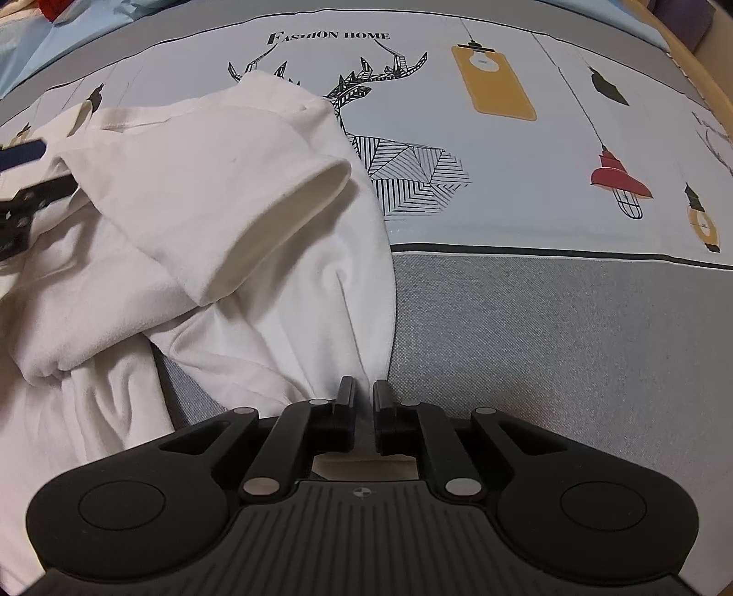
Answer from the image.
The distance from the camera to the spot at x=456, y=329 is 182 mm.
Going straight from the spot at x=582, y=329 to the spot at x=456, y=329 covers 86 mm.
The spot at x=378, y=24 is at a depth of 274 mm.
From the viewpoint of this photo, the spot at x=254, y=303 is 156 mm away.
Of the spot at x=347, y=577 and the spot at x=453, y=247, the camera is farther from the spot at x=453, y=247.
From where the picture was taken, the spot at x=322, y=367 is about 145 mm away.
